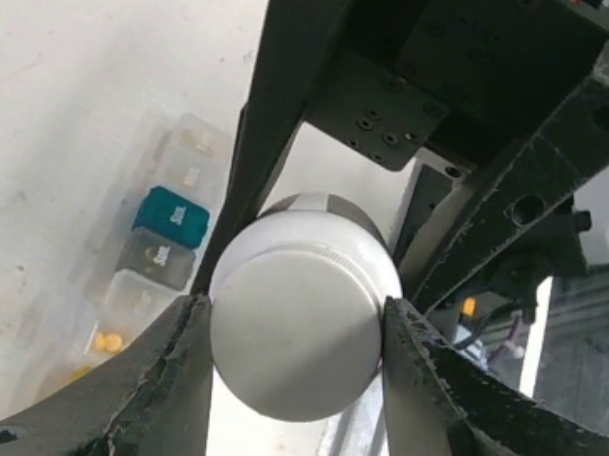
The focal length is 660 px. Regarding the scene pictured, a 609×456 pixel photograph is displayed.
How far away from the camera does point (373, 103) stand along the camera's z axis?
0.209 meters

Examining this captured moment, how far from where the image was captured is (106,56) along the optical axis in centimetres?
42.2

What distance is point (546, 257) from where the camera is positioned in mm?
411

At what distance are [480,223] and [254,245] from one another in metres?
0.066

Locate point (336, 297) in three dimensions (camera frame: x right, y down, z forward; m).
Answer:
(0.007, 0.015, 0.140)

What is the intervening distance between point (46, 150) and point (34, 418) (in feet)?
1.084

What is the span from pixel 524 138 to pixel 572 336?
1.647 feet

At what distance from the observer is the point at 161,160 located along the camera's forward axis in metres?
0.406

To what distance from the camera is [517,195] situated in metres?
0.173

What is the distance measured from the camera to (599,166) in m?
0.162

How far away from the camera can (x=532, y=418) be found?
8.0 cm

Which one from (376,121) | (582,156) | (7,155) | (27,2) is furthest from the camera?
(27,2)

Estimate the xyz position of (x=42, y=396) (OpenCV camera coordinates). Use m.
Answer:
(-0.135, 0.087, 0.336)

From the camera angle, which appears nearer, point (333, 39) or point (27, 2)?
point (333, 39)

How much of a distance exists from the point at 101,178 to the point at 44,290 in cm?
7.7

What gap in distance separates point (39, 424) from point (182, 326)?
0.045 metres

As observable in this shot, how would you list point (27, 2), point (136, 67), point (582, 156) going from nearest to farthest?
1. point (582, 156)
2. point (27, 2)
3. point (136, 67)

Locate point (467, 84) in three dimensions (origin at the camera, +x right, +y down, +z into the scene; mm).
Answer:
(45, -40, 182)

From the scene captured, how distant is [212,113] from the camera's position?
45.6 cm

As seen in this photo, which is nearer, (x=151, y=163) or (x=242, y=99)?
(x=151, y=163)

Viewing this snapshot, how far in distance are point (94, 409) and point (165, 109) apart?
0.372 metres

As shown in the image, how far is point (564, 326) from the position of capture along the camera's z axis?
2.001ft

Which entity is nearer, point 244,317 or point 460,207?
point 244,317
